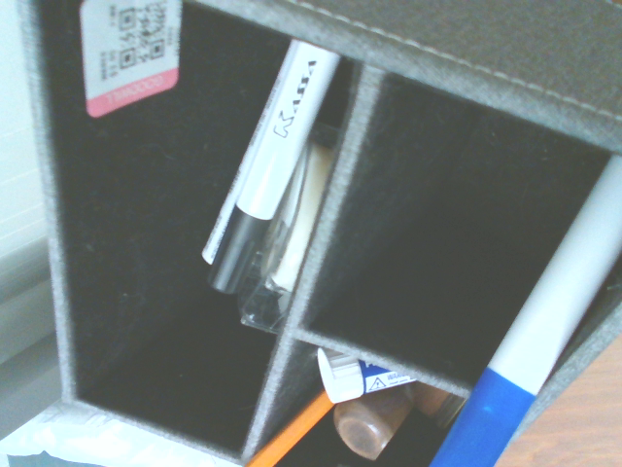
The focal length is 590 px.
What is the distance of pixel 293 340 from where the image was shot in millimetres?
176

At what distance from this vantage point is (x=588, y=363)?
0.497ft

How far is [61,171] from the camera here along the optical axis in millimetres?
154

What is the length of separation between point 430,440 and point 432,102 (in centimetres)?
16.2

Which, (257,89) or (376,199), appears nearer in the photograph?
(376,199)

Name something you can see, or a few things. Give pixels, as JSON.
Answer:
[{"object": "dark band", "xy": [239, 250]}]

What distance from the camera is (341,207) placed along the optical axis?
14.0 cm

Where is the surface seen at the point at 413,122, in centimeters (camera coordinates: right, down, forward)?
(2.5, -2.6, 14.7)

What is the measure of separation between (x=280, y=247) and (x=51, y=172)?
3.28 inches

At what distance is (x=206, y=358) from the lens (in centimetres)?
25.3

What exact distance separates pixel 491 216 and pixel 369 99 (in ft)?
0.390

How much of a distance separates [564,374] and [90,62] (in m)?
0.144

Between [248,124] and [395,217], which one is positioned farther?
[248,124]

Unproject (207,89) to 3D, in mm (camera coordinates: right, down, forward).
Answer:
(-33, -44, 188)

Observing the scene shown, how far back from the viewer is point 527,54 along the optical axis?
0.123 meters

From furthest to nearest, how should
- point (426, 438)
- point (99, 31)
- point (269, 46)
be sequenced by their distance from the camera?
point (426, 438) > point (269, 46) > point (99, 31)

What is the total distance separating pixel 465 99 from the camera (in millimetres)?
114

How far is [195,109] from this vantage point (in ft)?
0.617
